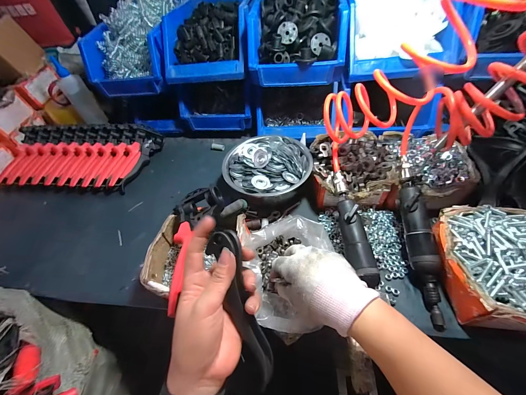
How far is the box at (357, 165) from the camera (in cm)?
48.0
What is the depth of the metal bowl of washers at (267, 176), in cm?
50.3
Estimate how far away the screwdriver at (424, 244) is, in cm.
36.5
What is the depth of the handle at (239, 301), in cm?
24.7
